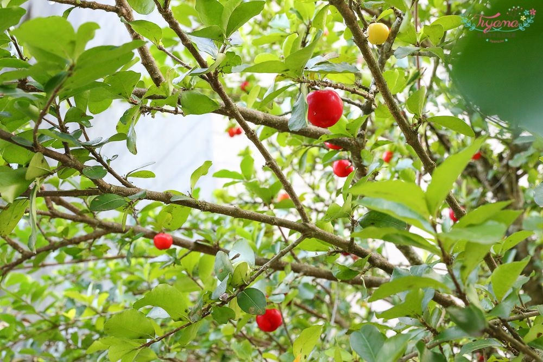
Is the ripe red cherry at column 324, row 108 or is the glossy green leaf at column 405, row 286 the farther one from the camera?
ripe red cherry

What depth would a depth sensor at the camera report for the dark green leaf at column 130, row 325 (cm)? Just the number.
32.7

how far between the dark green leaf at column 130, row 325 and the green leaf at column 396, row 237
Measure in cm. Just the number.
18.3

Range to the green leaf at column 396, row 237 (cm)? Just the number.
23.2

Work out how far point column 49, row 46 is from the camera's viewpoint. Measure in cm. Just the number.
23.0

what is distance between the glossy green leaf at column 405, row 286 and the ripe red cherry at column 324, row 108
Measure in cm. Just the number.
17.2

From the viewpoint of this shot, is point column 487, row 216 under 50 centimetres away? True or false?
true

